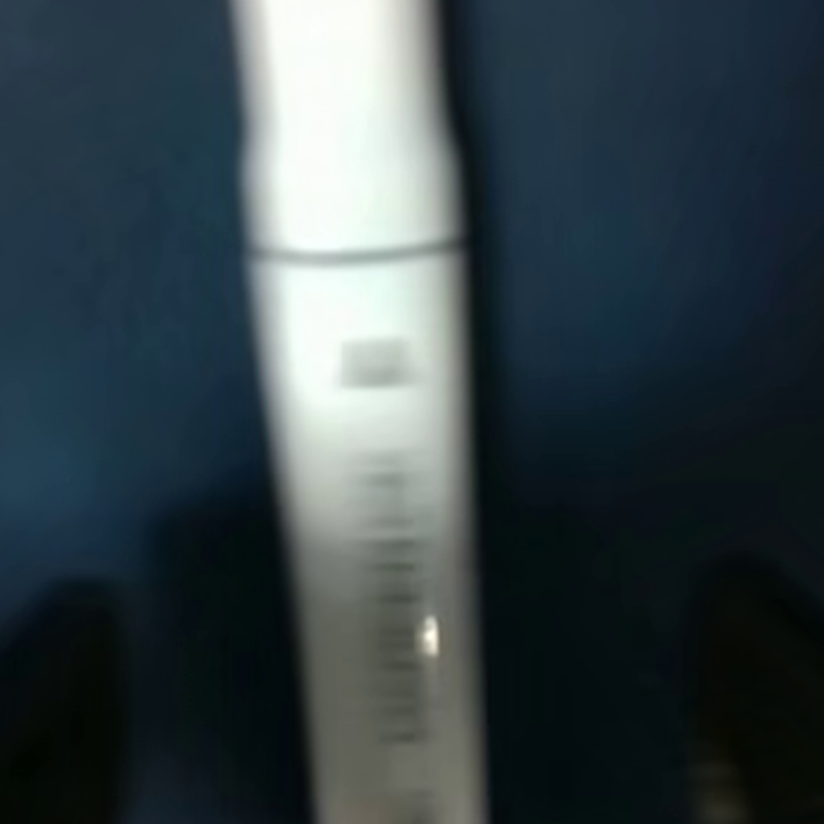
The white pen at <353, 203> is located 0.042 metres from the end effector's fingertips.
